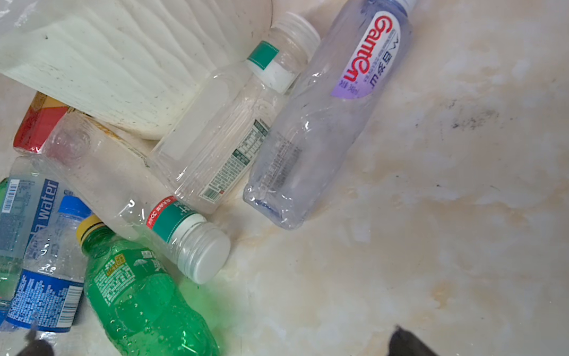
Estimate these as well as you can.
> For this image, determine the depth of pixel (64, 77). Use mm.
224mm
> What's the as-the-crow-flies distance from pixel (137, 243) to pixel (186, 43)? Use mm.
155mm
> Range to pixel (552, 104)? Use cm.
25.3cm
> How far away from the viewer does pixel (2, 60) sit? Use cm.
19.7cm
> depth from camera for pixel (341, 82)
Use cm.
24.4cm
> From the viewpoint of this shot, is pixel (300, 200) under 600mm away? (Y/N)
Y
